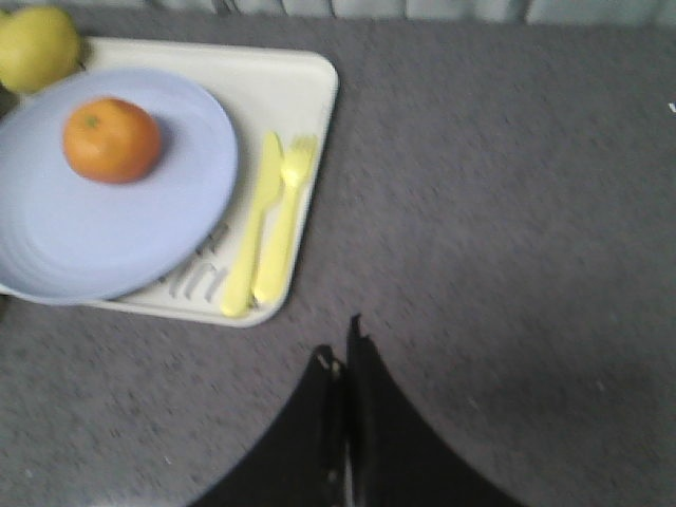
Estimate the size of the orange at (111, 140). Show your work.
Physical size ≈ 6.5 cm
Endpoints: (111, 97), (111, 182)
Apparent size = 182 - 97 = 85 px
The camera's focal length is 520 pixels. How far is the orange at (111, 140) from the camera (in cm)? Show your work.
Depth = focal length · physical size / apparent size = 520 · 6.5 / 85 = 39.8 cm
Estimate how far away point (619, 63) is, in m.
0.455
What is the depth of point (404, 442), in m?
0.075
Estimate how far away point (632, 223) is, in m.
0.398
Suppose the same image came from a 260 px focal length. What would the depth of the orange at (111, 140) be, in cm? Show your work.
Depth = focal length · physical size / apparent size = 260 · 6.5 / 85 = 19.9 cm
